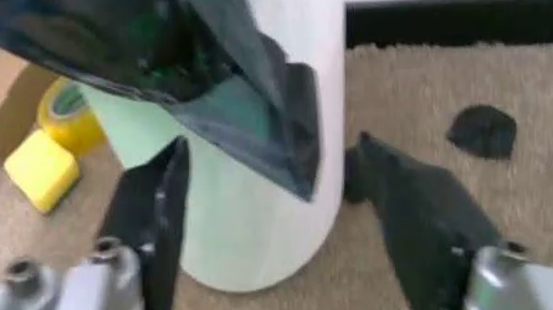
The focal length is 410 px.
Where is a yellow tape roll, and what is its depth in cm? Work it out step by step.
Pixel: (66, 117)
Edge pixels: (48, 89), (85, 152)
Apparent size = √((85 - 48)² + (152 - 89)²) = 73 px
Actual size ≈ 11.5 cm
Depth = focal length × actual size / apparent size = 410 × 11.5 / 73 = 64.6 cm
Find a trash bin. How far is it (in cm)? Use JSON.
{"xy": [254, 232], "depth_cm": 33.6}
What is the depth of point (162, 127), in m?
0.256
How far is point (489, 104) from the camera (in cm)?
44.7
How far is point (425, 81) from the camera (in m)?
0.492
